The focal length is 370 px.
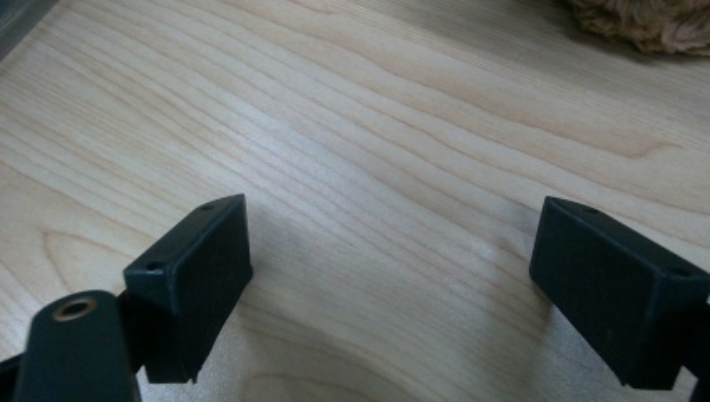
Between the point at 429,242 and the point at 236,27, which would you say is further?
the point at 236,27

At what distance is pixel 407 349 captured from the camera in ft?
0.32

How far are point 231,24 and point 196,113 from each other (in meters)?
0.05

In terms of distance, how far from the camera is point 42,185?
4.75 inches

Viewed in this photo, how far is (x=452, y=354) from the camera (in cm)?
9.7

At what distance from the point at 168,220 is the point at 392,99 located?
0.09m

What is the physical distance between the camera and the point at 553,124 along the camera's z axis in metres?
0.13

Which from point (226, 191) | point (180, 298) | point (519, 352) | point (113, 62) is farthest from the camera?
point (113, 62)

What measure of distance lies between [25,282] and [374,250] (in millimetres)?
104

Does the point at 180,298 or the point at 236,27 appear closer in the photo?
the point at 180,298

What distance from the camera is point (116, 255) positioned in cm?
11.1

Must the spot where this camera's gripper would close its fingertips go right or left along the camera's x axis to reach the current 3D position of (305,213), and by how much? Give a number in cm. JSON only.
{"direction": "left", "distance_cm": 2.4}

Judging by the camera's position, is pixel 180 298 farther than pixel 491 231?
No

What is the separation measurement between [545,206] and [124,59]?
0.16 metres

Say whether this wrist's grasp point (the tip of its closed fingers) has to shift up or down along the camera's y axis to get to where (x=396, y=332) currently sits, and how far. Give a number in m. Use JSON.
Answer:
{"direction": "down", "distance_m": 0.030}

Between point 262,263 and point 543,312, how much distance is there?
8.2 centimetres

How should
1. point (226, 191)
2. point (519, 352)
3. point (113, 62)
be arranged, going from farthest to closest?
point (113, 62)
point (226, 191)
point (519, 352)

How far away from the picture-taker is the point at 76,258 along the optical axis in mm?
110

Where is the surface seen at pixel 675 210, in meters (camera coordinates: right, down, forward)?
(0.101, 0.003, 0.113)

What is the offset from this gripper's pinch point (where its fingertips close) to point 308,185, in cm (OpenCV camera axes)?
(-2.4, -1.2, 0.7)

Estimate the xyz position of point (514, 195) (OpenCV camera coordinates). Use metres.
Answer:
(0.052, -0.002, 0.117)

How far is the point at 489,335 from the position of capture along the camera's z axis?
0.323 ft

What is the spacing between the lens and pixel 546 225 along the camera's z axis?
0.09 meters

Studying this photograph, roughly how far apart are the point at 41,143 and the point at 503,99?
16.6cm

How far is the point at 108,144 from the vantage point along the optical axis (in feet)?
0.42

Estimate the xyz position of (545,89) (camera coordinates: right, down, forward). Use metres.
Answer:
(0.071, -0.042, 0.135)

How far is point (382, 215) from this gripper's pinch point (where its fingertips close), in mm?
3
